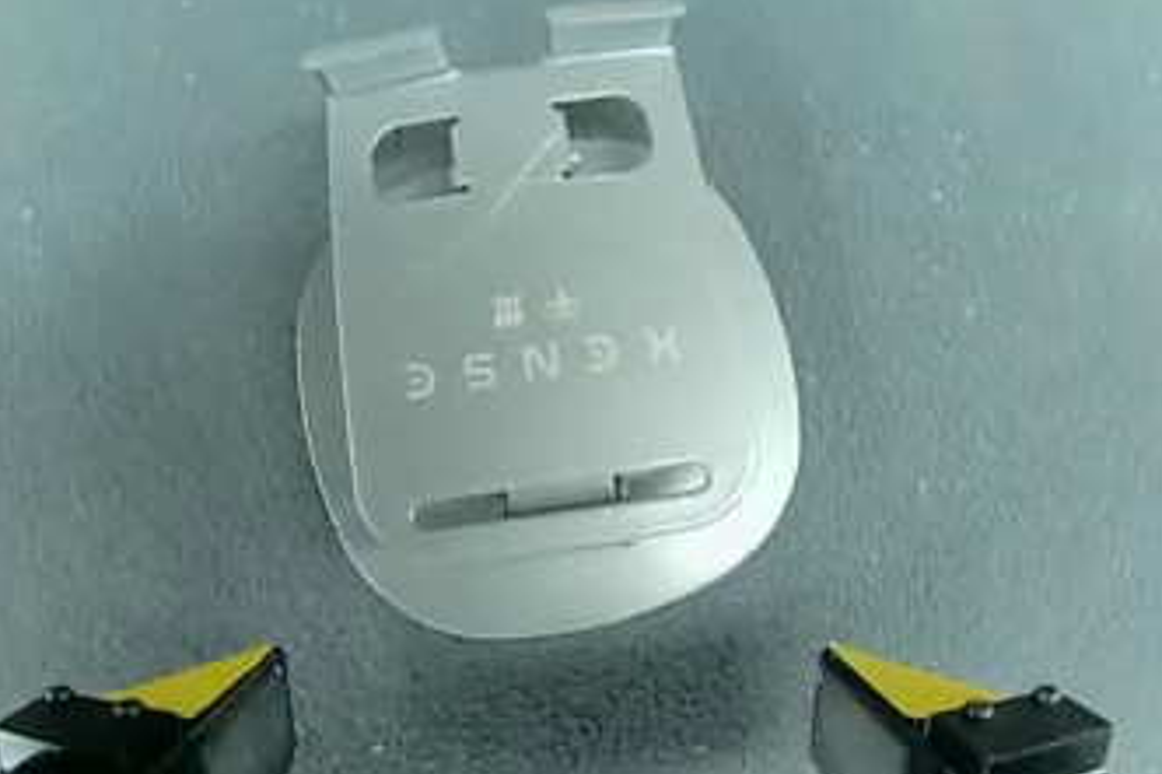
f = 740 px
<question>width of the silver metal phone stand, in cm? Answer in JSON.</question>
<answer>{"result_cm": 8.6}</answer>
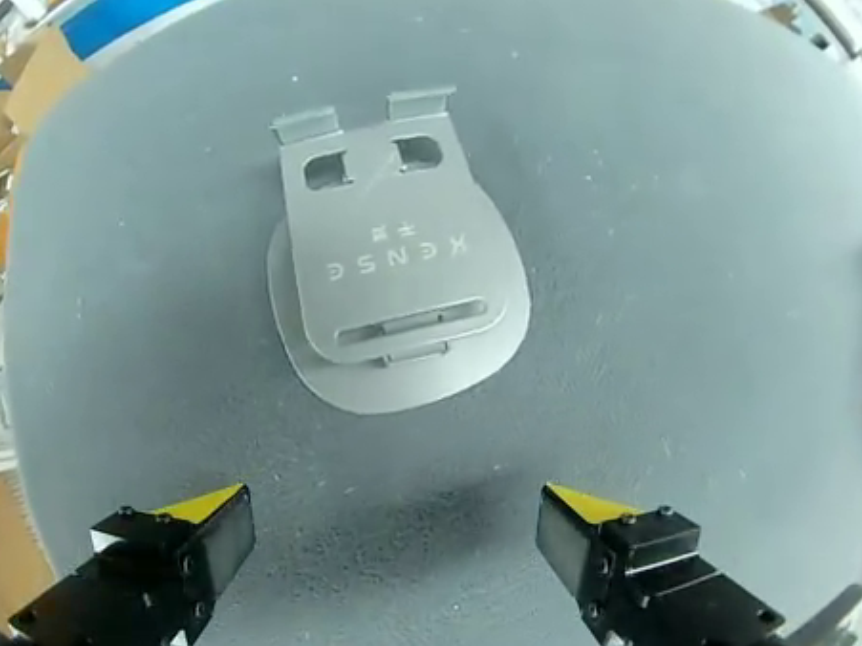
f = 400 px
<question>width of the grey metal phone stand, in cm? Answer in JSON.</question>
<answer>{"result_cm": 8.7}</answer>
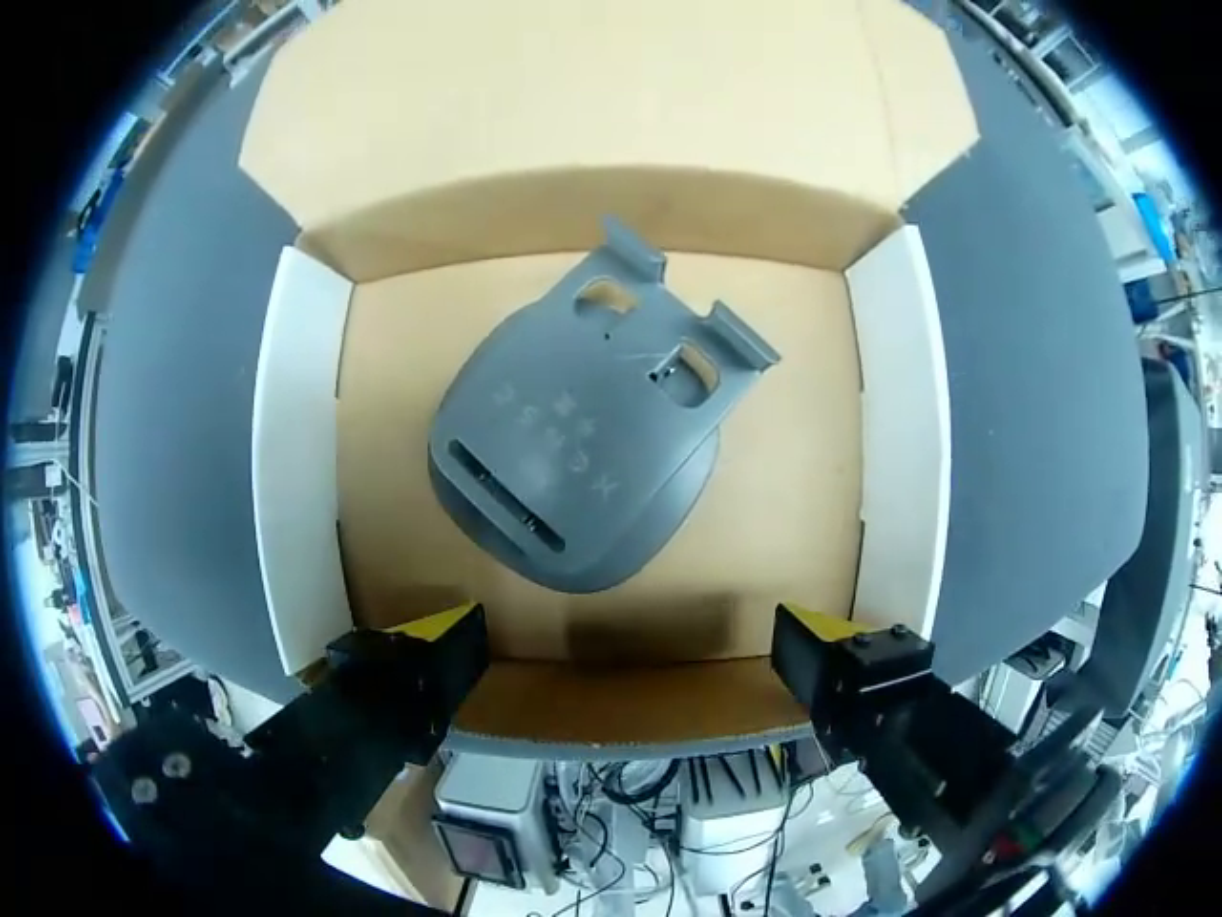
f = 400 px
<question>width of the grey phone stand, in cm? Answer in JSON.</question>
<answer>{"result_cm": 7.6}</answer>
